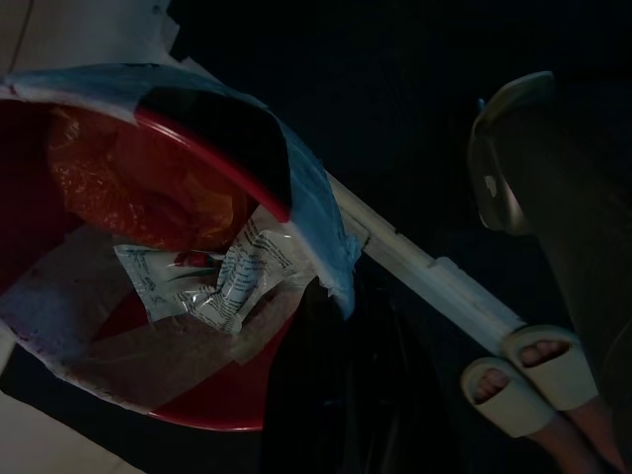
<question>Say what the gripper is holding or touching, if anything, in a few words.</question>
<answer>The rim of a red container</answer>
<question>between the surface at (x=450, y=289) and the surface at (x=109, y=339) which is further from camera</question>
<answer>surface at (x=450, y=289)</answer>
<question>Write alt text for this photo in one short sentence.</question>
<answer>A dim view from above shows crumpled wrappers in a red container, with someone in pale slippers standing nearby.</answer>
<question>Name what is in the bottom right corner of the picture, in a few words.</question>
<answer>Feet in pale open-toed slippers</answer>
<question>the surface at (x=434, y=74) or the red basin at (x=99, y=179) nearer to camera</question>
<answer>red basin at (x=99, y=179)</answer>
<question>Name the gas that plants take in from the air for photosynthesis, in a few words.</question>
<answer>Carbon dioxide</answer>
